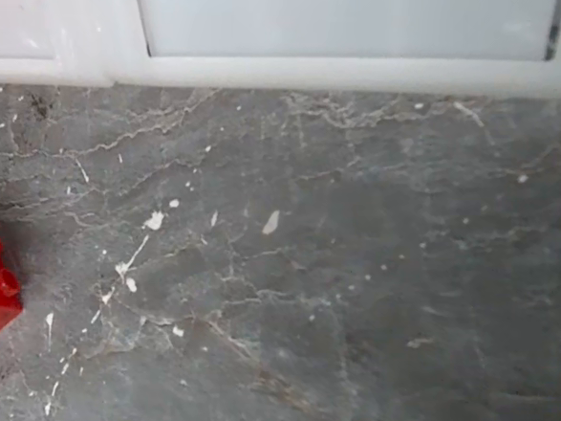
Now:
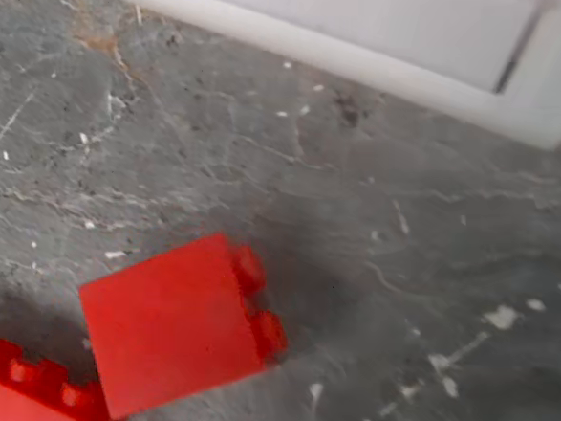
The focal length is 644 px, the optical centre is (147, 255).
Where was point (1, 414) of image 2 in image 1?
out of view
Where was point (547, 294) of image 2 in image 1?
[179, 193]
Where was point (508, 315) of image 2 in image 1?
[159, 217]
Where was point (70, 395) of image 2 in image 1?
out of view
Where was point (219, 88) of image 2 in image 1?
out of view
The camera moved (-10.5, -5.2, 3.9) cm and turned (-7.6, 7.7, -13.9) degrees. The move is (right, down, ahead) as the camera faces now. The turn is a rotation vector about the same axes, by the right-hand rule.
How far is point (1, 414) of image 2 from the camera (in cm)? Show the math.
Match in image 1: out of view, so can't triangulate
Depth by eye ≈ 16.0 cm
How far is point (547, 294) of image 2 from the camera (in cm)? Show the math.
Match in image 1: (179, 193)
Lens distortion: small
Without the rotation = (179, 193) rotated by (7.6, -7.7, 13.9) degrees = (118, 105)
Parallax in x = 118 − 547 = -429 px
Pixels from centre = 118 − 147 = -29 px
Depth = (focal length × move right − pixels from centre × move ahead) ÷ parallax = (644 × (-10.5) − (-29) × 3.9) ÷ (-429) = (-6762 − (-113.1)) ÷ (-429) = -6648.9 ÷ (-429) = 15.5 cm
